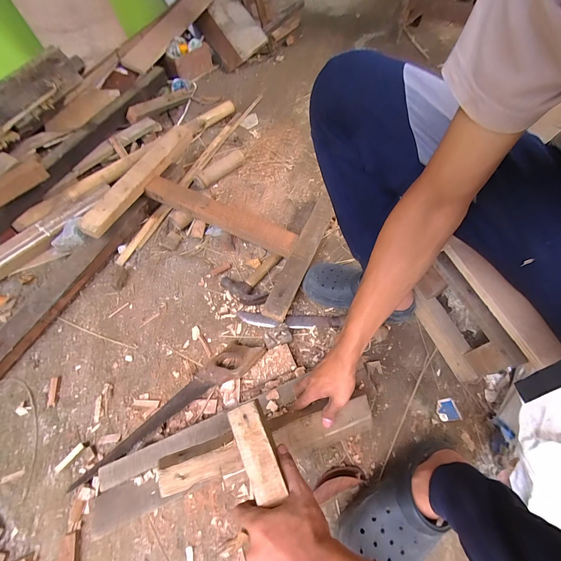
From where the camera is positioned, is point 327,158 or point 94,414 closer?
point 327,158

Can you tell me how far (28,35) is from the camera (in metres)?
0.875

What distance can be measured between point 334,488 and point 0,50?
152.3 centimetres

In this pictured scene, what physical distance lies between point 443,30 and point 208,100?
161.9 cm

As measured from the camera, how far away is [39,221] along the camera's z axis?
0.765 meters

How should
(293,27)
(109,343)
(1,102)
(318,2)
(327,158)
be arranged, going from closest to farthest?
1. (327,158)
2. (109,343)
3. (1,102)
4. (293,27)
5. (318,2)

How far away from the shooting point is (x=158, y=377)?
62.4cm

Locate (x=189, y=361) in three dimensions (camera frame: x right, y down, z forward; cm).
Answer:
(-21.1, 18.7, 64.0)

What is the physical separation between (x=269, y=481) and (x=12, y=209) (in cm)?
91.0

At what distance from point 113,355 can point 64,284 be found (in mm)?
221

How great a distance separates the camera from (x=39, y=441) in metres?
0.563

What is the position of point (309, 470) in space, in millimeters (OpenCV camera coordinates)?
(57, 372, 544)

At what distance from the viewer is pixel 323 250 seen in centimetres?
80.9

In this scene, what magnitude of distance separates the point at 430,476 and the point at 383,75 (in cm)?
59.5

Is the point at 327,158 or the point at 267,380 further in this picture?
the point at 267,380

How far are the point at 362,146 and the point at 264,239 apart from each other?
0.395 meters

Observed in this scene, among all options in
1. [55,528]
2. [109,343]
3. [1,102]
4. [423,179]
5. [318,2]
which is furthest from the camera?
[318,2]

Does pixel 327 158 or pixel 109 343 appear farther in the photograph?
pixel 109 343

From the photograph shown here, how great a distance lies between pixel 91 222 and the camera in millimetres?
687

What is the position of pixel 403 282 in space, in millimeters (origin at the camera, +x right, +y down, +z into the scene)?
(166, 3, 374)

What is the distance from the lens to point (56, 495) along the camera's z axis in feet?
1.710

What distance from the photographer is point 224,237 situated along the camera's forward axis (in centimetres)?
82.6

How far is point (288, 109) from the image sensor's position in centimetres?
118.7
